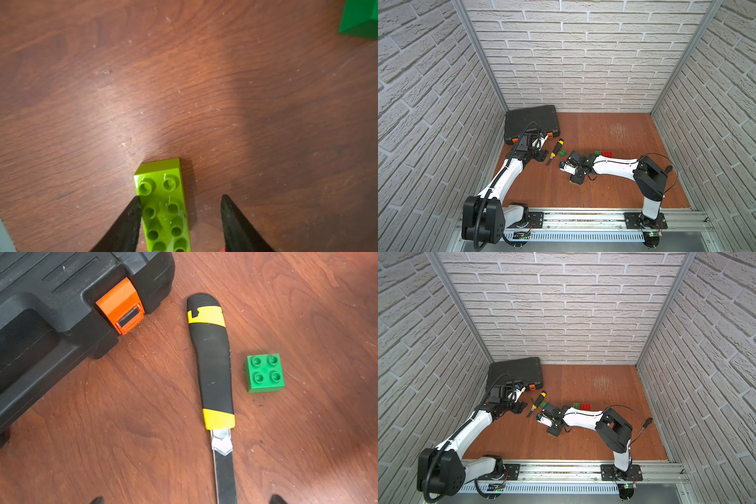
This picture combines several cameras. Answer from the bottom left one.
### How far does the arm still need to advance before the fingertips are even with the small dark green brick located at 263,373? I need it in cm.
13 cm

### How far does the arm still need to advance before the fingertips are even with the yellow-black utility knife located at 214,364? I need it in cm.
14 cm

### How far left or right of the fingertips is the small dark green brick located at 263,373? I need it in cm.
right by 7 cm

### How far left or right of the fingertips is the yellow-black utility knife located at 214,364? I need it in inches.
right by 1 in

